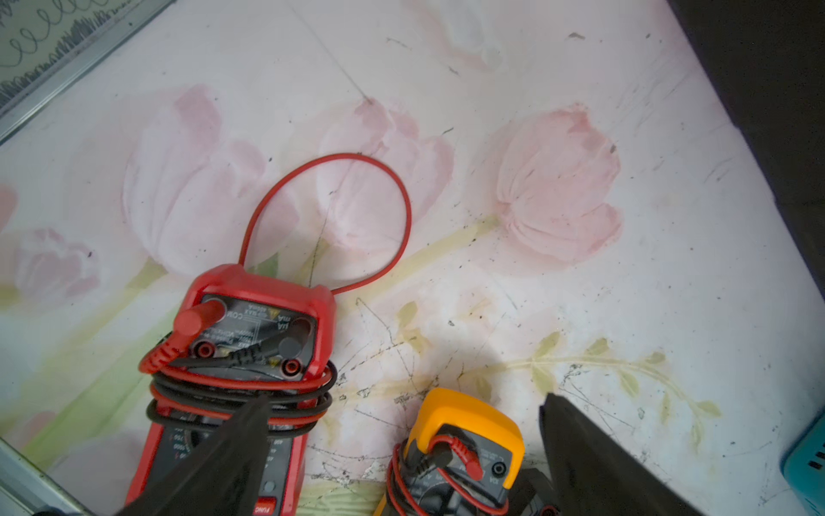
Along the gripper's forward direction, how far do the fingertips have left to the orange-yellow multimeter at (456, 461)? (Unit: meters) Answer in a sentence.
The approach depth from the fingertips to the orange-yellow multimeter at (456, 461) is about 0.039 meters.

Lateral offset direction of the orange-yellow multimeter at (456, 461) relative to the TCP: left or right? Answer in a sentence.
The side of the gripper that the orange-yellow multimeter at (456, 461) is on is the right.

